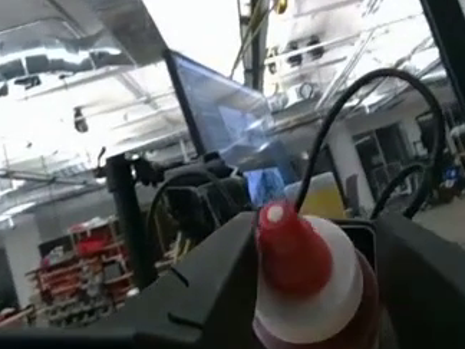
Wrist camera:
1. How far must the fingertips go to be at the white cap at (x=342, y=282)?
About 14 millimeters.
